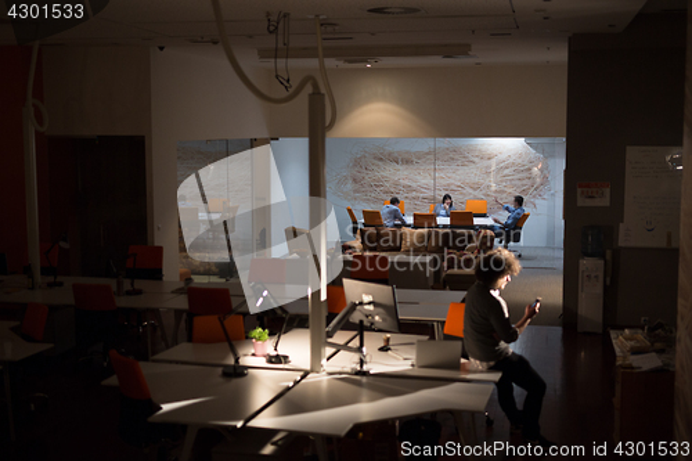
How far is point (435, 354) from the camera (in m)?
4.645
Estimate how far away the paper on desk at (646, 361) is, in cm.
470.7
